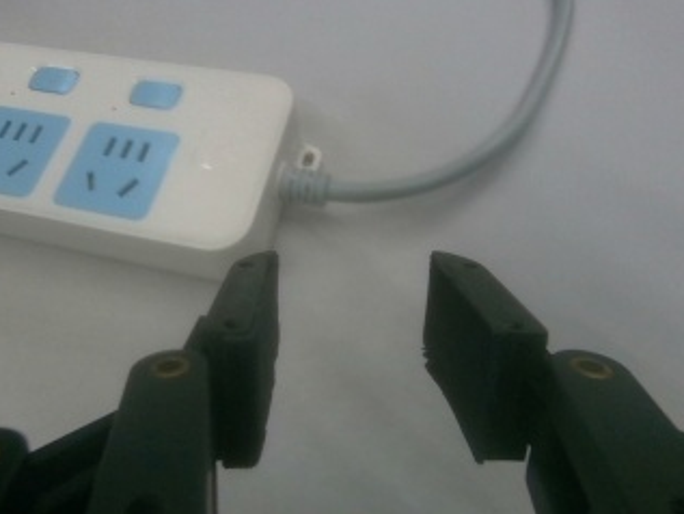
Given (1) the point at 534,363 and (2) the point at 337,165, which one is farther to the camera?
(2) the point at 337,165

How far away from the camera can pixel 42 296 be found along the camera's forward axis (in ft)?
0.53

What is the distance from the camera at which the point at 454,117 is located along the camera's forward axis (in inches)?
7.56

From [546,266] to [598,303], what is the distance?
20 millimetres

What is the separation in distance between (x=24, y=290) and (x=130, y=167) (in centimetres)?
6.4

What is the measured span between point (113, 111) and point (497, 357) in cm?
15.2

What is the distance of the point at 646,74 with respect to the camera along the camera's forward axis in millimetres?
198

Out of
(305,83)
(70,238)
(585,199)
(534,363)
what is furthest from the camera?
(305,83)

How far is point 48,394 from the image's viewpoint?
0.489 ft

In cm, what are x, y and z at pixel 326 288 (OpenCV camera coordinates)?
(-0.6, 1.1, 16.3)

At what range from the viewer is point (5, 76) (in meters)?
0.17

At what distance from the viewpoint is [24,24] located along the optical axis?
0.22 meters

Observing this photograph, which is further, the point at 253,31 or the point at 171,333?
the point at 253,31

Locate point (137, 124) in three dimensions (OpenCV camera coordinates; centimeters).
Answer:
(-7.1, -4.6, 15.8)

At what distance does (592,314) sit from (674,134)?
8.4cm

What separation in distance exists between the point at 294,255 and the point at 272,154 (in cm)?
3.7

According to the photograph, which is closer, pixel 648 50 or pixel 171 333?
pixel 171 333

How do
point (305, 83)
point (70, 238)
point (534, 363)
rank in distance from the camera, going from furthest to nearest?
point (305, 83) → point (70, 238) → point (534, 363)

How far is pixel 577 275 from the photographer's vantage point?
0.16 meters

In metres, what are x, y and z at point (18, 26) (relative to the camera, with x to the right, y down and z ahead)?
(-0.161, -0.115, 0.221)

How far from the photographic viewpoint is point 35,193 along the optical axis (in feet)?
0.48

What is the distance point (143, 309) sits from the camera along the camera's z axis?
0.16 meters

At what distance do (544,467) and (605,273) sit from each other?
0.12m
